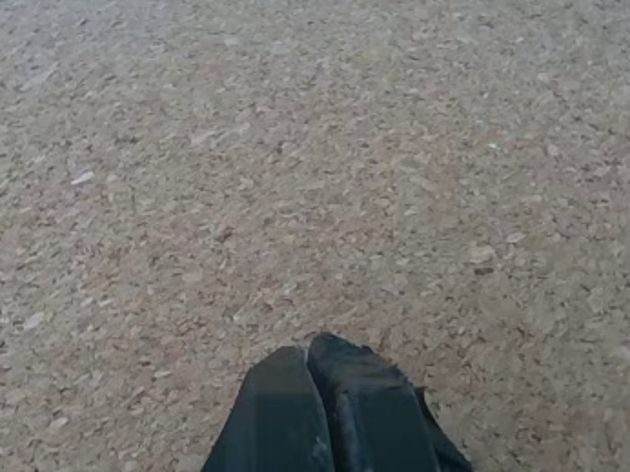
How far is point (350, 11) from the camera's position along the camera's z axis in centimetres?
18.0

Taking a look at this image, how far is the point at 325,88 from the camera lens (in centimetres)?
15.9

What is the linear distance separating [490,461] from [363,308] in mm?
32

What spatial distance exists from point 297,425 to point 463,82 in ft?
0.341

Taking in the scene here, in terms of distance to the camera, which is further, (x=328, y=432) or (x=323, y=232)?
(x=323, y=232)

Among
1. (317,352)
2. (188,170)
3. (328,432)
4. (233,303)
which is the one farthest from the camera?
(188,170)

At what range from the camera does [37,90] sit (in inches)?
6.52

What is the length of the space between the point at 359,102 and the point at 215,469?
0.100 m

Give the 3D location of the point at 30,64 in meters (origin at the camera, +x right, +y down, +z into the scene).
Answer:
(-0.069, -0.042, 0.174)

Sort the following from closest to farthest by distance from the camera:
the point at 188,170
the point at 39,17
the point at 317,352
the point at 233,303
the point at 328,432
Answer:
1. the point at 328,432
2. the point at 317,352
3. the point at 233,303
4. the point at 188,170
5. the point at 39,17

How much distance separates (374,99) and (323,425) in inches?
3.74

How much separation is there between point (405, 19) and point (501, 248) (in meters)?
0.075

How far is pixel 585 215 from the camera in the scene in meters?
0.129

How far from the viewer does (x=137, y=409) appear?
0.106 m

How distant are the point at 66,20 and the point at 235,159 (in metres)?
0.076

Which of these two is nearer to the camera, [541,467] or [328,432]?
[328,432]

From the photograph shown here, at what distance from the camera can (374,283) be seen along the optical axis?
0.121 m

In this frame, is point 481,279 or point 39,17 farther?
point 39,17

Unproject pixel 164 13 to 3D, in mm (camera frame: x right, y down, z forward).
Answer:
(-38, -56, 185)

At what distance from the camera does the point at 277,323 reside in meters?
0.116

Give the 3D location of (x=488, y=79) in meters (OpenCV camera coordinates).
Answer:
(0.036, -0.033, 0.158)

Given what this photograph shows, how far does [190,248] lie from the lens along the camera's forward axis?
5.05 inches

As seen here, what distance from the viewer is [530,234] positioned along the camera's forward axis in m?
0.127
